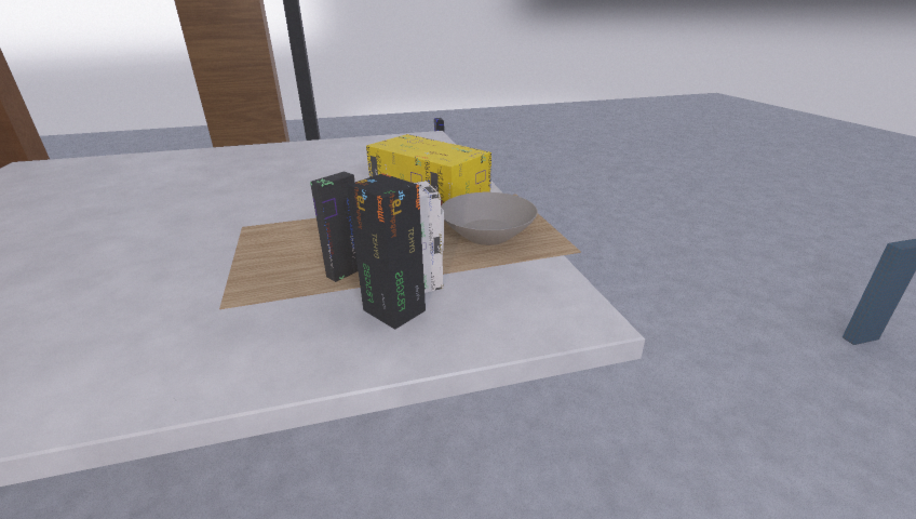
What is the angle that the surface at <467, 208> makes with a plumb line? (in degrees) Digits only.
43

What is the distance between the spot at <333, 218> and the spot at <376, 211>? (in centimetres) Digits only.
12.4

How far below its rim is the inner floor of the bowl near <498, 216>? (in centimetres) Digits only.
3.2

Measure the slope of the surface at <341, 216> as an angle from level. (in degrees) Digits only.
90

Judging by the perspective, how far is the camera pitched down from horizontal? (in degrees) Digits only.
29

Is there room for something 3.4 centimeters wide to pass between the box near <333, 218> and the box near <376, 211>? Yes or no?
yes

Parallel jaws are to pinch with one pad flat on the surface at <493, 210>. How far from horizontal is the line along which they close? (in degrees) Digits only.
45

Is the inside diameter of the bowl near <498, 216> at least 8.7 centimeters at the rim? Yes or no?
yes

